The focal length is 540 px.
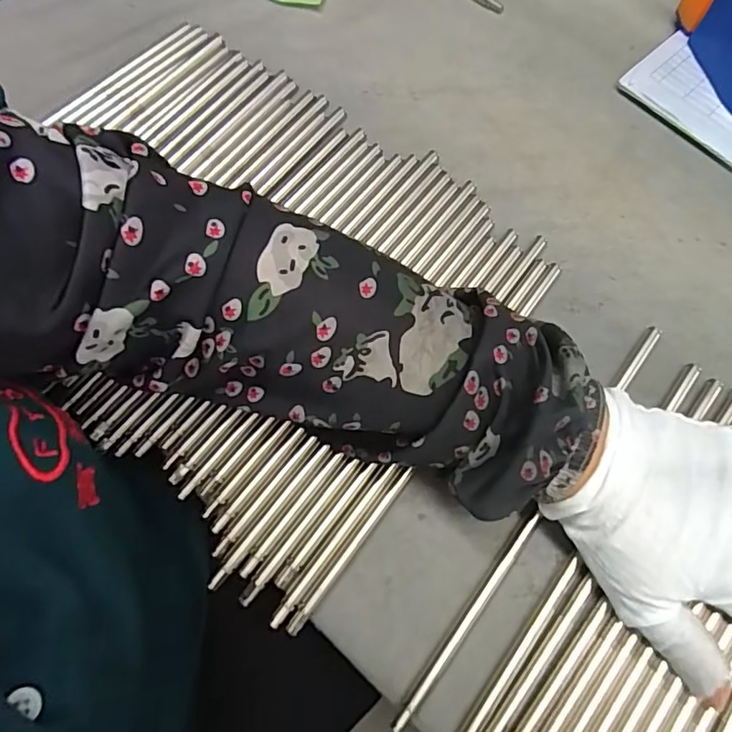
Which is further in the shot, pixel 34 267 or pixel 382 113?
pixel 382 113

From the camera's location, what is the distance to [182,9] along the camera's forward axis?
383 mm

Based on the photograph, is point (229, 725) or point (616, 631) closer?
point (616, 631)

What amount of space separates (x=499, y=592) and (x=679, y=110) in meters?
0.318

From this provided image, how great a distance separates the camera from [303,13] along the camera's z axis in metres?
0.374

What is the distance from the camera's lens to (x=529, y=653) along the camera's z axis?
0.818 ft

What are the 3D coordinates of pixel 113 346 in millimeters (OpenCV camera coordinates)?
(-87, -9, 202)

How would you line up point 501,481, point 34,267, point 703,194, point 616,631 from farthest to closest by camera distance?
point 703,194, point 616,631, point 501,481, point 34,267

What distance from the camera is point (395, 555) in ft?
0.883

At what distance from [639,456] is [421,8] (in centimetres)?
34.4

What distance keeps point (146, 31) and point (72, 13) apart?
6.9 cm

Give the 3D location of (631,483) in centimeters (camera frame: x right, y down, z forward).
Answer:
(11.1, 4.8, 22.0)

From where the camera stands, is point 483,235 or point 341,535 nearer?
point 341,535

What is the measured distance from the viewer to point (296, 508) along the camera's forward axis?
27.4 centimetres

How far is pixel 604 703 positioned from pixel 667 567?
67mm

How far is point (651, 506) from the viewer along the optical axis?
0.723ft

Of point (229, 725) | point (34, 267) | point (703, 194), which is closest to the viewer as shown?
point (34, 267)

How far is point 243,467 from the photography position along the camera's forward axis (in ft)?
0.922

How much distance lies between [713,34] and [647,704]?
391 mm

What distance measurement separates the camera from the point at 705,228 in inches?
11.82

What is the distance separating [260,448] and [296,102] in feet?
0.745

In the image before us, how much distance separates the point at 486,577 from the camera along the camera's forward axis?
26.1cm

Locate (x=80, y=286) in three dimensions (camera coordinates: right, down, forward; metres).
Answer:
(-0.088, -0.026, 0.178)
